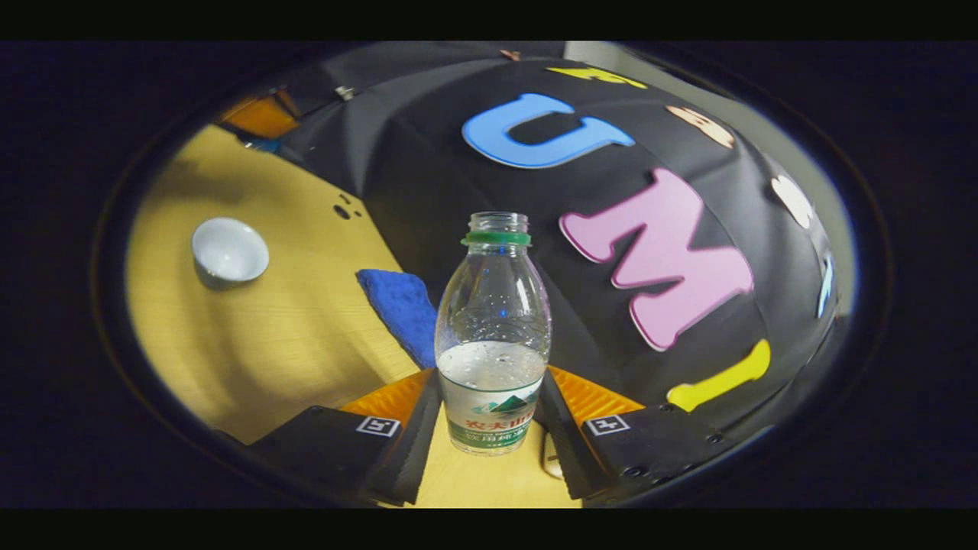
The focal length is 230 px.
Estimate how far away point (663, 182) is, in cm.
30.9
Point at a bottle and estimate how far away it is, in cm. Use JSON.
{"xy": [493, 308], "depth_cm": 10.6}
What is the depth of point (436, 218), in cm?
48.5
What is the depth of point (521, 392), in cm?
10.9
